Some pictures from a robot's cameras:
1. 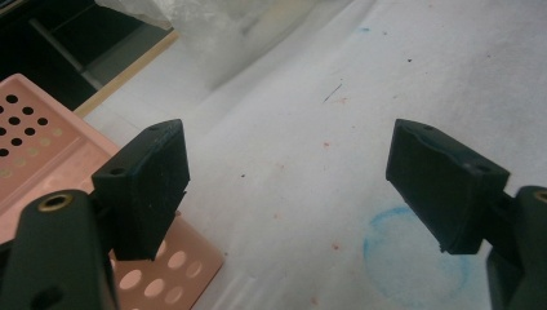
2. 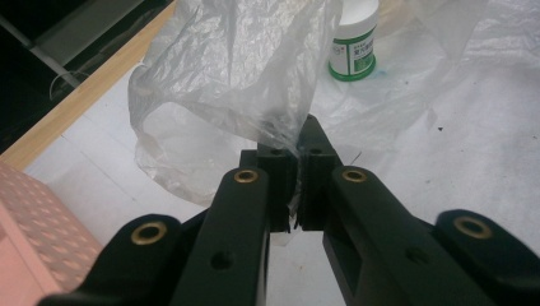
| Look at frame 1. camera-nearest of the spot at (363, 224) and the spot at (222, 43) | spot at (363, 224) |
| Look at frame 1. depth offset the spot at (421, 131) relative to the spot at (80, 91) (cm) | -134.8 |
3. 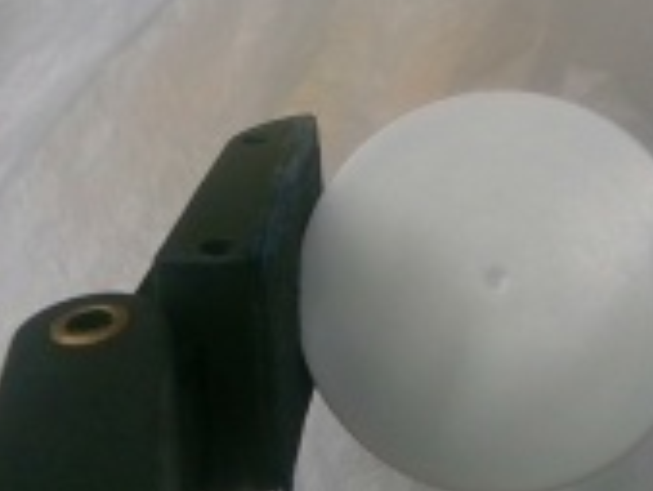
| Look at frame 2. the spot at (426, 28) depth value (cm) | 23.7 |
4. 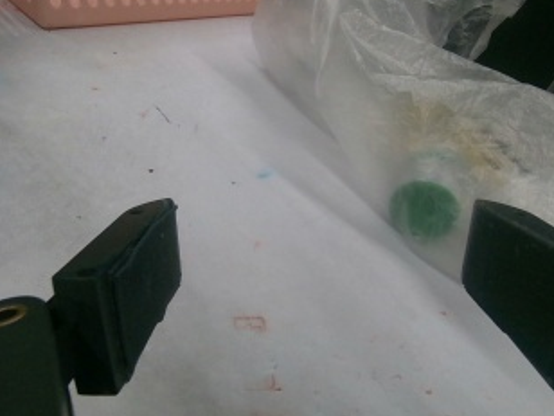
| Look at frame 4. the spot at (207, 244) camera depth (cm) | 19.7 |
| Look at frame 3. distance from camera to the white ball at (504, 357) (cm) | 8.1 |
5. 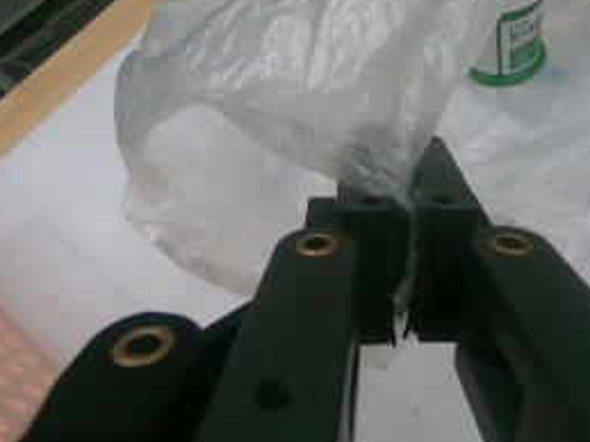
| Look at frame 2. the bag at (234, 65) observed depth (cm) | 11.7 |
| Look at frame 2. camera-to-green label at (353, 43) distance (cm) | 20.0 |
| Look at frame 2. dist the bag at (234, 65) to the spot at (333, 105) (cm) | 12.4 |
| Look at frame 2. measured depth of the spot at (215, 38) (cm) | 12.5 |
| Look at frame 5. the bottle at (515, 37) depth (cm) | 20.0 |
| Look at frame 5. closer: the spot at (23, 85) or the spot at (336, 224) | spot at (336, 224) |
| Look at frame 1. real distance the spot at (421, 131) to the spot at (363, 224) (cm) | 7.5 |
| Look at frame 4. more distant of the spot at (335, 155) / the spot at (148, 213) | spot at (335, 155) |
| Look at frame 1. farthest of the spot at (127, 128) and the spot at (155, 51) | spot at (155, 51) |
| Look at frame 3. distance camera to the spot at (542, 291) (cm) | 8.0 |
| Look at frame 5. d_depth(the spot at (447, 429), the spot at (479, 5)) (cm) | 5.4 |
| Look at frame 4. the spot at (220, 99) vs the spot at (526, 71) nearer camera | spot at (220, 99) |
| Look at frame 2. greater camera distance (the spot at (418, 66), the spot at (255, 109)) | spot at (418, 66) |
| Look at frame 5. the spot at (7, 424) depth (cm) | 13.8 |
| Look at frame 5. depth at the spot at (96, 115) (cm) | 32.2 |
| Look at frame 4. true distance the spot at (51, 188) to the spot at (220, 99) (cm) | 14.5 |
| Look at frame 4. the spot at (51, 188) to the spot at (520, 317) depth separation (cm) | 12.4 |
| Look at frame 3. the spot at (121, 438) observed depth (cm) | 6.5 |
